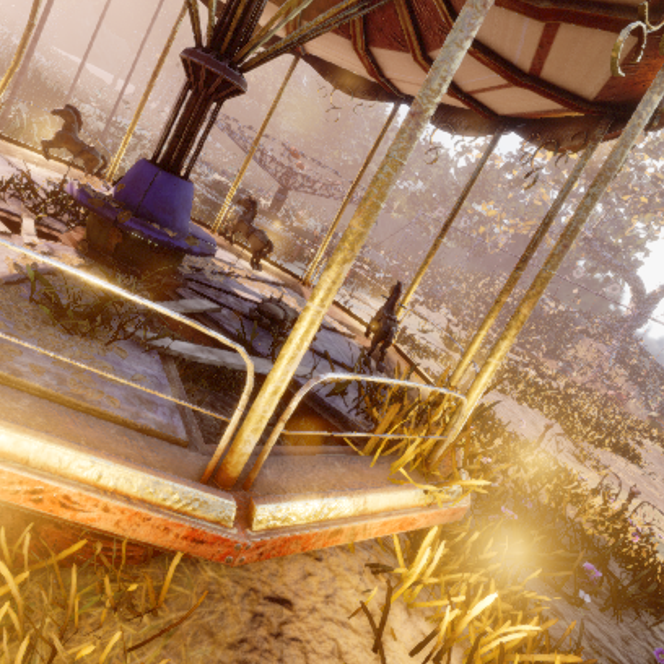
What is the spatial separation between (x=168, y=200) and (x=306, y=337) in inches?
133

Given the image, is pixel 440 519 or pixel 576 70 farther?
pixel 576 70

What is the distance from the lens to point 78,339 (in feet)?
10.4

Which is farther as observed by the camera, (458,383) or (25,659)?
(458,383)

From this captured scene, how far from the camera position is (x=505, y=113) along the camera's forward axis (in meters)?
6.41

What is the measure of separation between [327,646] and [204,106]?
4633 mm

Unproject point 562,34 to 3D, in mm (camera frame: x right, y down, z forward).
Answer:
(1791, -2326, 3966)

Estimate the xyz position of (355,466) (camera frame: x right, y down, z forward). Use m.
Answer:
(0.14, 0.84, 3.42)

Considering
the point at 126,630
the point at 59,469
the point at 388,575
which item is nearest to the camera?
the point at 59,469

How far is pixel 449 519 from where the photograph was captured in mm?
3702

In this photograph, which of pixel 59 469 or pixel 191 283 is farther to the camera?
pixel 191 283

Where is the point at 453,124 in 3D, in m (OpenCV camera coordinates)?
(1.79, -3.10, 7.57)

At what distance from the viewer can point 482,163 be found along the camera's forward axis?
693 cm

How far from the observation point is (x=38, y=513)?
2.29 metres

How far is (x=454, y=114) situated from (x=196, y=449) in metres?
6.62

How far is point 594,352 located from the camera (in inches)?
1713

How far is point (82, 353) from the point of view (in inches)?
121

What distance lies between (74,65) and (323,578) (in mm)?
71885

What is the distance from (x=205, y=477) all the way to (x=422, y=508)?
5.06 feet

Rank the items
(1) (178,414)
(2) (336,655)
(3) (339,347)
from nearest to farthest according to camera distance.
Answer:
1. (2) (336,655)
2. (1) (178,414)
3. (3) (339,347)

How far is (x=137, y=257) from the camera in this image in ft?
16.3

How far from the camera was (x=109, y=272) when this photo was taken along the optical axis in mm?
4665

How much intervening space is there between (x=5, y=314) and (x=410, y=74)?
569 cm
